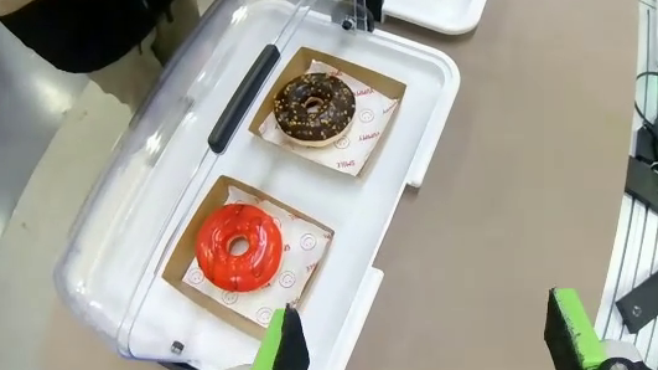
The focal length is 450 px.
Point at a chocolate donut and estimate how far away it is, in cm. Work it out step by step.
Pixel: (315, 106)
Endpoints: (287, 136), (342, 81)
Span in the image = √((342 - 287)² + (136 - 81)²) = 78 px
Real span ≈ 9.2 cm
Depth = focal length × real span / span in the image = 450 × 9.2 / 78 = 53.1 cm
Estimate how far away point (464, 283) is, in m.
0.467
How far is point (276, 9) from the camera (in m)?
0.364
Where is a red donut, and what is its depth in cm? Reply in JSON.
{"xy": [249, 271], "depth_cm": 42.4}
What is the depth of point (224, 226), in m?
0.441
